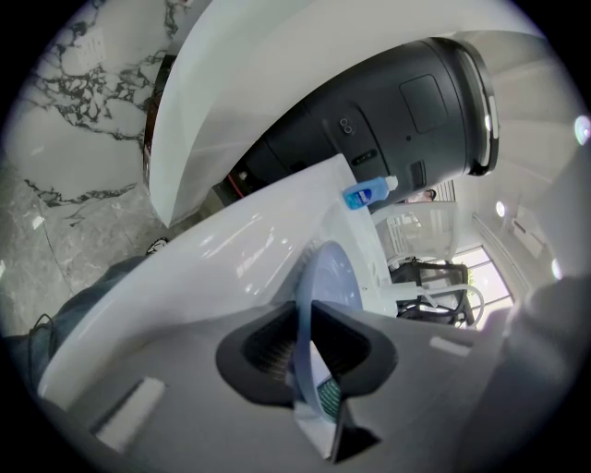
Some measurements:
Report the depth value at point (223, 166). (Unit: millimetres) I'd say 421 millimetres.
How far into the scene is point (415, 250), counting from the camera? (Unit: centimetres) Point (415, 250) sits about 73.0 centimetres away.
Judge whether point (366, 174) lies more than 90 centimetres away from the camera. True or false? False.
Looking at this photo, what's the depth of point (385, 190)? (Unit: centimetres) Somewhere near 24.7 centimetres.
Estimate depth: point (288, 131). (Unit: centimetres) Looks like 39.2 centimetres.
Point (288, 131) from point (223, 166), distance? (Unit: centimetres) About 25.2 centimetres apart.
